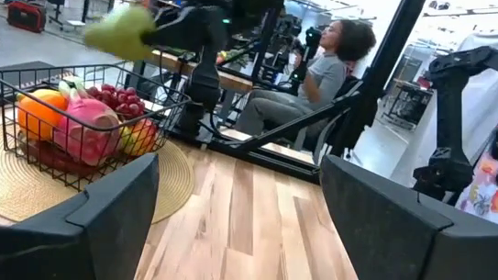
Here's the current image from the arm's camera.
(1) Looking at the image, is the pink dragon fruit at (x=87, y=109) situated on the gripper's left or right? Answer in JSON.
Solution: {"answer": "left"}
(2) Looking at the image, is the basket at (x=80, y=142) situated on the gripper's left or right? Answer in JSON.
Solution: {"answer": "left"}
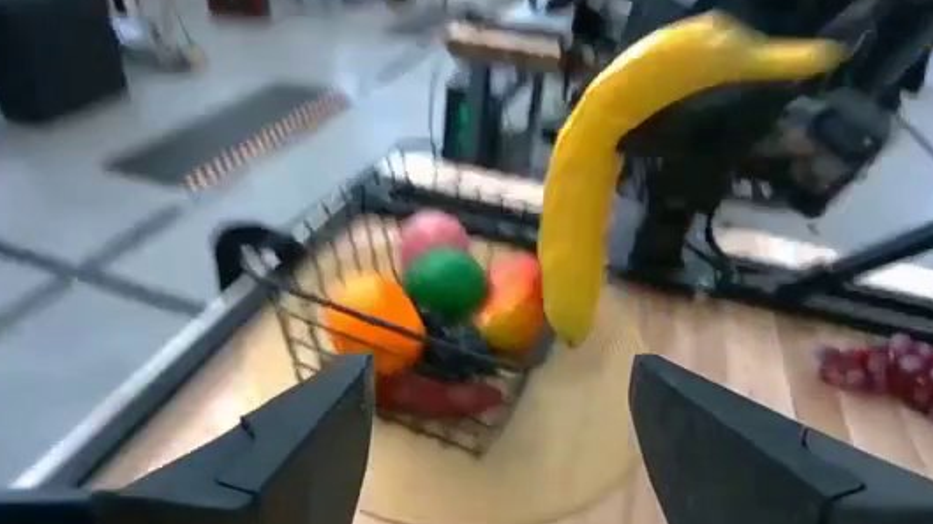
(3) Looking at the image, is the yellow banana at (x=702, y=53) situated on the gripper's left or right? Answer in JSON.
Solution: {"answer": "right"}
